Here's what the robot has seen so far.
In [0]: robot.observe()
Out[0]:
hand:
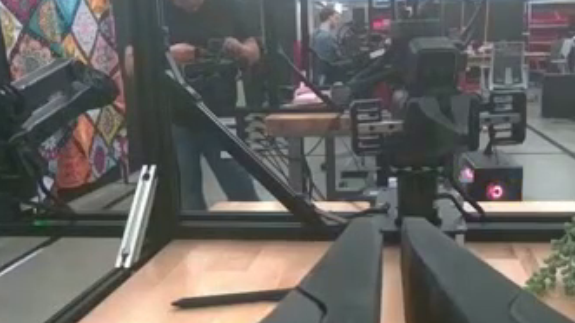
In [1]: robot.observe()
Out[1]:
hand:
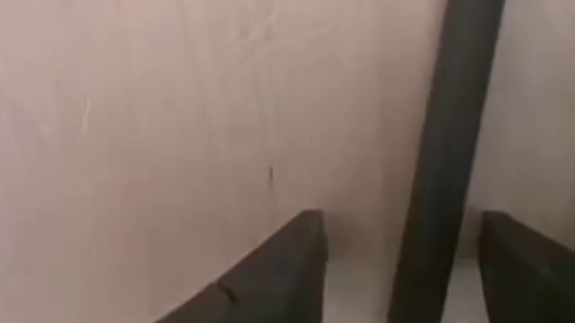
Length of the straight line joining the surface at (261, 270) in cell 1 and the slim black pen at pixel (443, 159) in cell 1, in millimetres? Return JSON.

{"answer_mm": 37}

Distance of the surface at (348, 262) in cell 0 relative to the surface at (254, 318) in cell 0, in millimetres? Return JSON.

{"answer_mm": 509}

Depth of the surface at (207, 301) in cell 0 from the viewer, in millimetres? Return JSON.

{"answer_mm": 606}

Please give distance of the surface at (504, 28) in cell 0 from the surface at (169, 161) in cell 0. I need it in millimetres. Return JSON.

{"answer_mm": 4029}

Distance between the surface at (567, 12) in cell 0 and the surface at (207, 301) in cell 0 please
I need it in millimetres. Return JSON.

{"answer_mm": 4670}

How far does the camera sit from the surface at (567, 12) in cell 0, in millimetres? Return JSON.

{"answer_mm": 4408}

